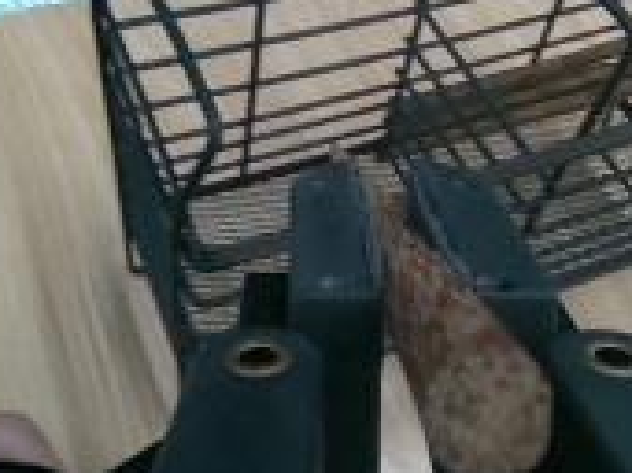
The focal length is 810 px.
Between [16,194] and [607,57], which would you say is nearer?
[607,57]

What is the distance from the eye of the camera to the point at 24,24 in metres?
0.363

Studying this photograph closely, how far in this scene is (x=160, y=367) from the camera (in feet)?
0.910

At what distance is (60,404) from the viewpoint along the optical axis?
0.876 ft

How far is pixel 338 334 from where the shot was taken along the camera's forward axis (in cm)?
8.0

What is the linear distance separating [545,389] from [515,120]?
0.640 ft

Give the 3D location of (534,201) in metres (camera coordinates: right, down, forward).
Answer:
(0.059, -0.010, 0.218)

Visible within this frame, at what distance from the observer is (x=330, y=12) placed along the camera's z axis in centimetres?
38.7

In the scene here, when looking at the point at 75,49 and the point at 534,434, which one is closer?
the point at 534,434

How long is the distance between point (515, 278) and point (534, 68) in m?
0.187

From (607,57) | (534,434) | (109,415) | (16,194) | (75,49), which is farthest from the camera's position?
(75,49)

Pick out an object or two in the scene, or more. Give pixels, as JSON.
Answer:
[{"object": "brown speckled wooden utensil", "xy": [471, 352]}, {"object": "black wire basket", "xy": [415, 20]}]

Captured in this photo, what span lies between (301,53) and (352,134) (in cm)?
5.9

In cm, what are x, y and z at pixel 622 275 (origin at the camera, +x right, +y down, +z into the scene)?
(12.0, 1.5, 31.7)

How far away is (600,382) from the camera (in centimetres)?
6.8

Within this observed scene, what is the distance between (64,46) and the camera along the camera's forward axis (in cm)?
35.7

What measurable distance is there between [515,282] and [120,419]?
0.695ft

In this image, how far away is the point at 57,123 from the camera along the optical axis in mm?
333
